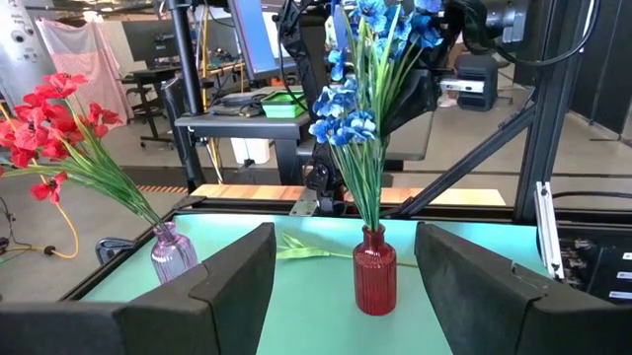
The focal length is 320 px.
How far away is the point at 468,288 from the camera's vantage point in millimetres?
75

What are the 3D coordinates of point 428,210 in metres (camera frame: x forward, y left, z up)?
(0.635, -0.217, -0.060)

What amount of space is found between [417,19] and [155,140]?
14.478 ft

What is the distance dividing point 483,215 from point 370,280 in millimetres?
312

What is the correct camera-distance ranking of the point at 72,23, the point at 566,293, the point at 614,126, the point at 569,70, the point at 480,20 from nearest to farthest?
the point at 566,293, the point at 480,20, the point at 569,70, the point at 614,126, the point at 72,23

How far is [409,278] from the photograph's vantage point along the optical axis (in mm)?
494

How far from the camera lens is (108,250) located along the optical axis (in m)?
0.612

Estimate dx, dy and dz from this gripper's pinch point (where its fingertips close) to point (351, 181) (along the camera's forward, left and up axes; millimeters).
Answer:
(291, -30, 17)

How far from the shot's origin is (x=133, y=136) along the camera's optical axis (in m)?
4.623

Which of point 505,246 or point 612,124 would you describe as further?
point 612,124

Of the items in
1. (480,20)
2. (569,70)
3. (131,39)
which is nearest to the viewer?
(480,20)

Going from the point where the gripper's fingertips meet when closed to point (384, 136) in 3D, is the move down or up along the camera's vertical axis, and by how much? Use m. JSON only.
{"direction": "up", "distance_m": 0.068}

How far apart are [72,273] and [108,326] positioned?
2.498m

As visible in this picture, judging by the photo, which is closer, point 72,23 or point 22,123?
point 22,123

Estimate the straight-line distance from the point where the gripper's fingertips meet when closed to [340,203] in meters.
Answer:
0.544

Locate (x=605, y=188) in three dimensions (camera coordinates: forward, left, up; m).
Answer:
(2.218, -2.013, -0.059)

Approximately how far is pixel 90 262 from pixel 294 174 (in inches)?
73.09

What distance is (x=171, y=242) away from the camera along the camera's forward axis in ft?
1.496

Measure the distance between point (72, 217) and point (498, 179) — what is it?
11.338ft

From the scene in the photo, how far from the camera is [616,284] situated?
548mm

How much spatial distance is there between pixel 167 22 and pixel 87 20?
85.88 inches

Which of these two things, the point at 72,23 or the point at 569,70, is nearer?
the point at 569,70

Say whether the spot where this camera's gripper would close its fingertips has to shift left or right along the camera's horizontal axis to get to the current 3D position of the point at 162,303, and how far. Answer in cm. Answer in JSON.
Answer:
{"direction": "left", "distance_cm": 3.8}

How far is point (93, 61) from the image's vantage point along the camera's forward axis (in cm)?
475.1

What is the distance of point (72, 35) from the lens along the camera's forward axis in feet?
14.852

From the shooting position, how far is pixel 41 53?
4502mm

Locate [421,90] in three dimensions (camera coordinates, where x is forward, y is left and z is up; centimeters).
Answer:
(35.3, -11.3, 10.0)
